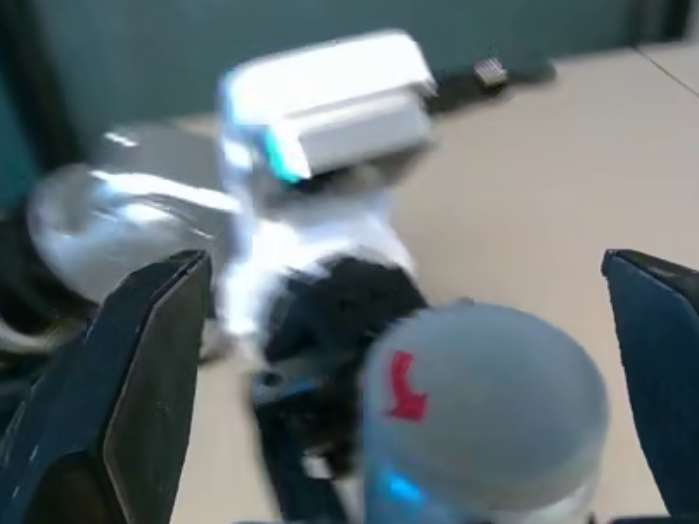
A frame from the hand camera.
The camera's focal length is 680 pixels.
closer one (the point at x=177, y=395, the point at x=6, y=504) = The point at x=6, y=504.
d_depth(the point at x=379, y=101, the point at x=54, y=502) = 130 mm.
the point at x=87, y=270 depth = 301 mm.
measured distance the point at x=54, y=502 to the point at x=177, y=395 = 30 mm.
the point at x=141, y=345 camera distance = 90 mm.
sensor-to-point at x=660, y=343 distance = 102 mm.
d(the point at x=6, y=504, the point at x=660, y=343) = 88 mm.
